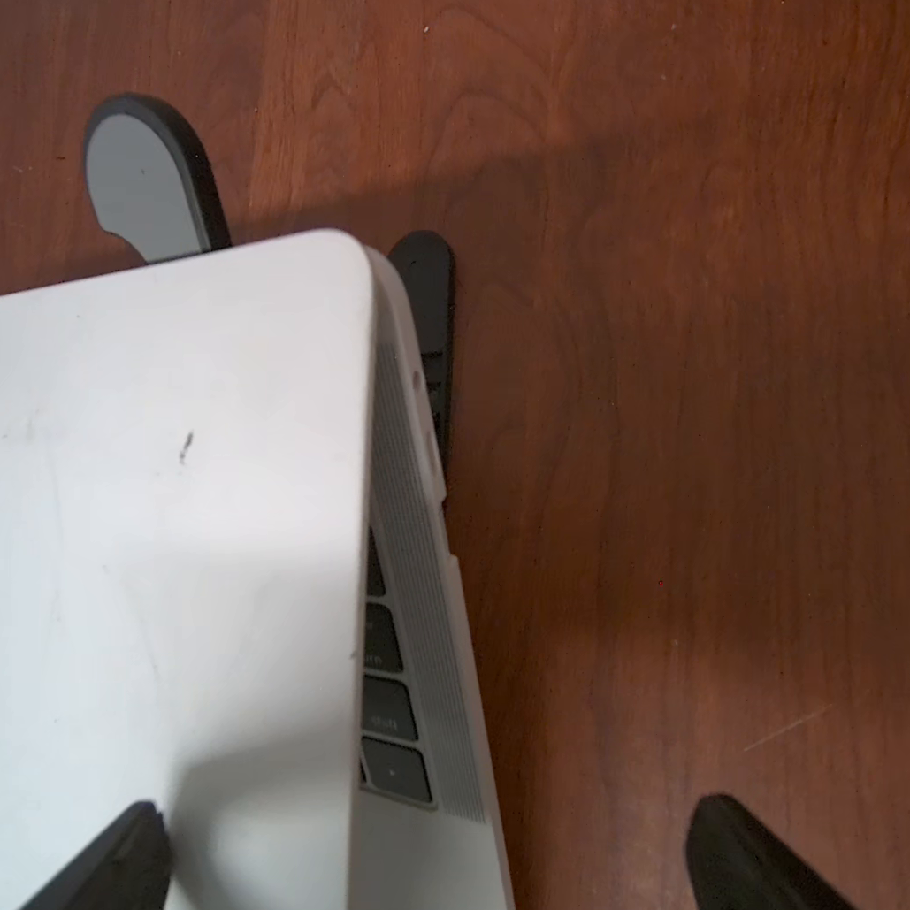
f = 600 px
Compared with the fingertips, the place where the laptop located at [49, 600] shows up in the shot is higher.
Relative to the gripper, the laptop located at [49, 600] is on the left.
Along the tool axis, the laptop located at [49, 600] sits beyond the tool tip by 34 millimetres.
